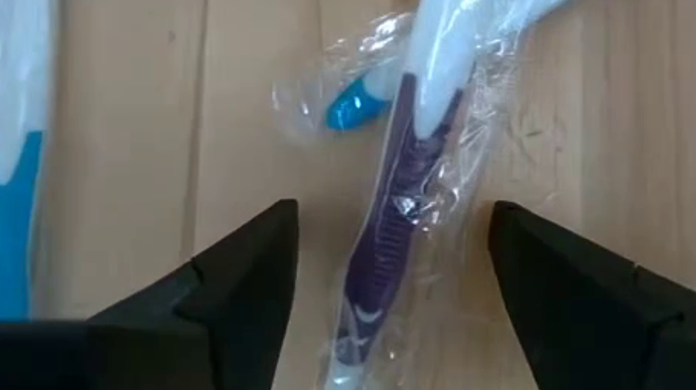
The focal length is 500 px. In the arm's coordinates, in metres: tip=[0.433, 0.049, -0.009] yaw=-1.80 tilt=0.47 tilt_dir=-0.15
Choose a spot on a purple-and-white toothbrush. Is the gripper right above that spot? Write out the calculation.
Purple-and-white toothbrush: at (407, 150)
Going straight down, the gripper lands at: (398, 221)
Error right in the image ≈ 0.001 m
Error up in the image ≈ 0.015 m
Image right, in the arm's axes = (cos(yaw), sin(yaw)) = (cos(-1.80), sin(-1.80)) = (-0.227, -0.974)
Image up, in the arm's axes = (-sin(yaw), cos(yaw)) = (0.974, -0.227)
Move = error right * image right + error up * image up = 0.001 * (-0.227, -0.974) + 0.015 * (0.974, -0.227) = (0.014, -0.004) m
Goal = tip + move = (0.433, 0.049) + (0.014, -0.004) = (0.447, 0.045) m
Distance to move = sqrt(0.014^2 + (-0.004)^2) = 0.015 m
Lined up (within 0.02 m)? 0.015 < 0.02, so yes
